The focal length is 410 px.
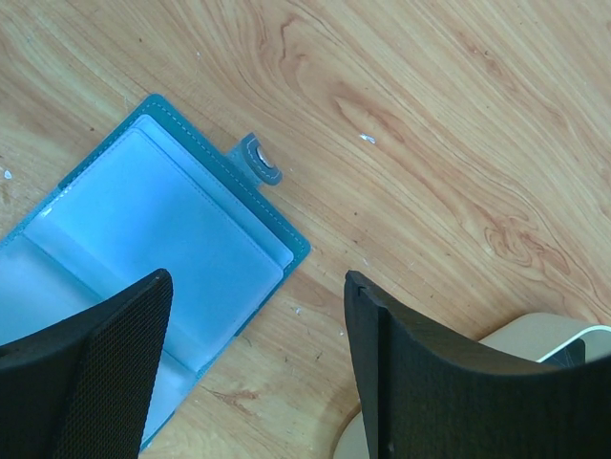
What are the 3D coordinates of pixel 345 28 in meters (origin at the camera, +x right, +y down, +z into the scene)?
(0.020, -0.105, 0.215)

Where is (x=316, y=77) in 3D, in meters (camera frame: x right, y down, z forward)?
(0.005, -0.077, 0.210)

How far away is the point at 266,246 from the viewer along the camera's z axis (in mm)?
192

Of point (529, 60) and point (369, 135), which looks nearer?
point (369, 135)

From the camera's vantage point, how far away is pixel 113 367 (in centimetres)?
9.2

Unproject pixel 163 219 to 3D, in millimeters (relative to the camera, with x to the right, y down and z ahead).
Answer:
(-60, -4, 171)

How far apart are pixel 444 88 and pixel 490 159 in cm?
5.3

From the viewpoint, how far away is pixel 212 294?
18.1cm

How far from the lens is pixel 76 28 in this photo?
0.536 ft

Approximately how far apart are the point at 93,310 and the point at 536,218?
272 mm

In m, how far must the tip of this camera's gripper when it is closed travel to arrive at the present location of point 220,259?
0.040

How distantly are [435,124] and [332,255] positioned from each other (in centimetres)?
9.9

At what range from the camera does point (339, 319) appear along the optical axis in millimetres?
222

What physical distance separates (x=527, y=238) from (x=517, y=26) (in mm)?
133

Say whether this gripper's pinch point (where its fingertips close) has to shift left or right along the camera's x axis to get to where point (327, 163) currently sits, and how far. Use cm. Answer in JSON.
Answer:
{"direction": "right", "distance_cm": 2.9}

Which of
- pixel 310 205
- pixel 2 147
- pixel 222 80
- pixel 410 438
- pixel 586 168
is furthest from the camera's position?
pixel 586 168

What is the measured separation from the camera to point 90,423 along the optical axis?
0.263 feet

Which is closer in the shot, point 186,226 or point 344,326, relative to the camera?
point 186,226

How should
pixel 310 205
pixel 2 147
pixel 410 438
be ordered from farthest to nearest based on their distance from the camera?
pixel 310 205 → pixel 2 147 → pixel 410 438

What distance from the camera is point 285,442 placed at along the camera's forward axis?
0.698 ft

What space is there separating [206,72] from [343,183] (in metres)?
0.088

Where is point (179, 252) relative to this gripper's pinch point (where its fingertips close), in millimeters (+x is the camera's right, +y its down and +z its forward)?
(-37, -9, 26)

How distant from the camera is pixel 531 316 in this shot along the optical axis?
0.861 feet

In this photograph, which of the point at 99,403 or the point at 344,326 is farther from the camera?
the point at 344,326

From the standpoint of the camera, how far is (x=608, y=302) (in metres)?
0.311

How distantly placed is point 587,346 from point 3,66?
1.136ft

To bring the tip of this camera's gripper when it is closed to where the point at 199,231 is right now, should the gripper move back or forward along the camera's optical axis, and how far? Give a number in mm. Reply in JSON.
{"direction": "forward", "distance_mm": 29}
